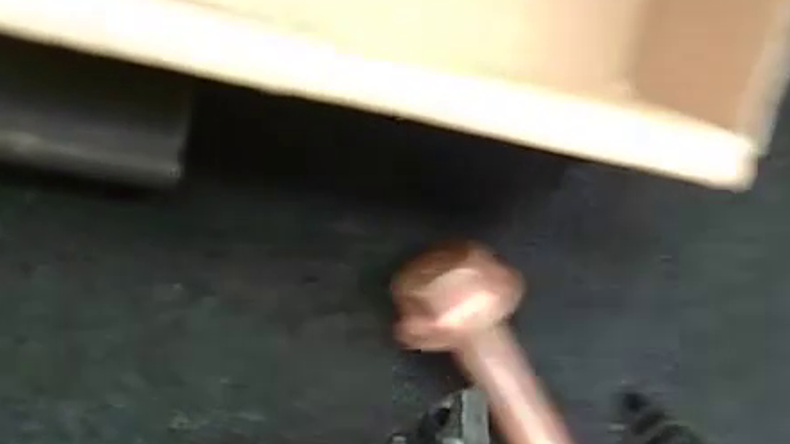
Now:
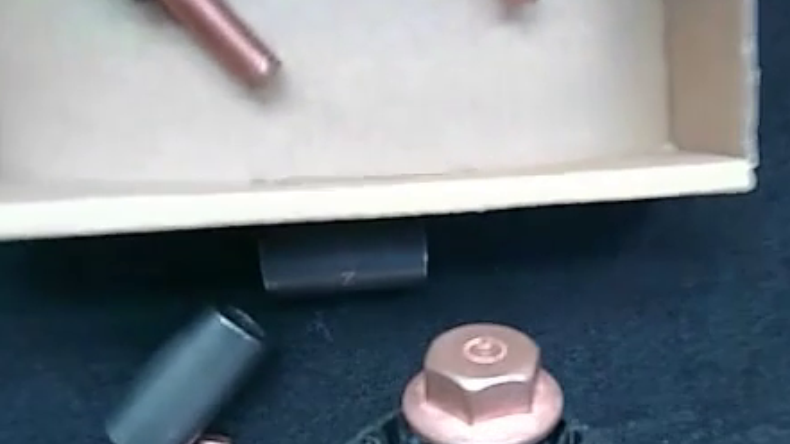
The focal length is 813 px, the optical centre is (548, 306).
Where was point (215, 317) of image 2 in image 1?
out of view
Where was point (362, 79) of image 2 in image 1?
out of view
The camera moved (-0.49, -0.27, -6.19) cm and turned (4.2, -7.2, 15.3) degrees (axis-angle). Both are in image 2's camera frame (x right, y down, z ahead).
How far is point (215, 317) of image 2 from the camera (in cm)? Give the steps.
In image 1: out of view, so can't triangulate
Depth ≈ 16.0 cm
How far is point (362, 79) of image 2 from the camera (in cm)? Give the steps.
In image 1: out of view, so can't triangulate
Depth ≈ 16.9 cm
